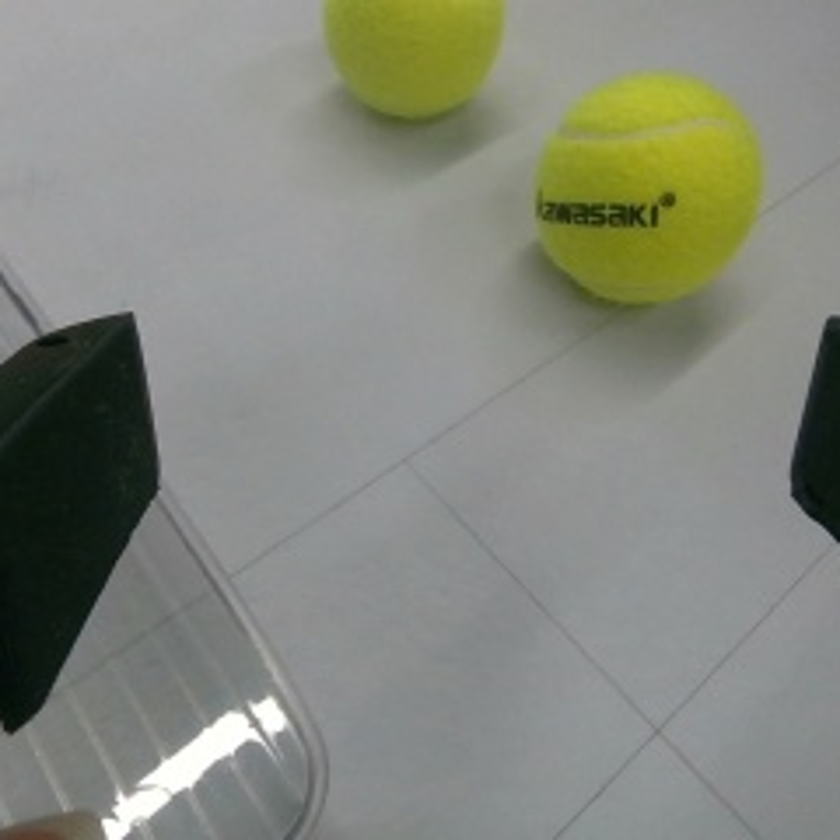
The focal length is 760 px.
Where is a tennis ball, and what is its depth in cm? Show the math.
Position in the image: (652, 159)
Opposite edges: (649, 75), (649, 302)
Size in pixels = 302 - 75 = 227 px
True size ~ 6.2 cm
Distance from the camera = focal length * true size / size in pixels = 760 * 6.2 / 227 = 20.8 cm
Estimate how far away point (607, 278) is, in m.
0.221
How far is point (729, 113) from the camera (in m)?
0.208
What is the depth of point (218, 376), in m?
0.220
